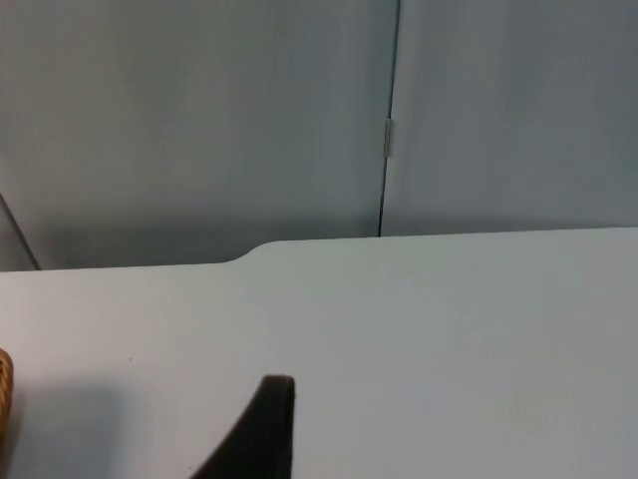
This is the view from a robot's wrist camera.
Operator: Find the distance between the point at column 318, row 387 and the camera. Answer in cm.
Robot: 54.2cm
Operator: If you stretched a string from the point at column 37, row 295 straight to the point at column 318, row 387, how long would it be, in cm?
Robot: 30.8cm
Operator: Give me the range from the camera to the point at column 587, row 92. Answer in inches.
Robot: 21.9in
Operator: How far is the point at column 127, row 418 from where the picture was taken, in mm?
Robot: 525mm
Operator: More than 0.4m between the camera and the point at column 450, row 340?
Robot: yes
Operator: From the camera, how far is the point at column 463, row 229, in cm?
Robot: 69.0cm
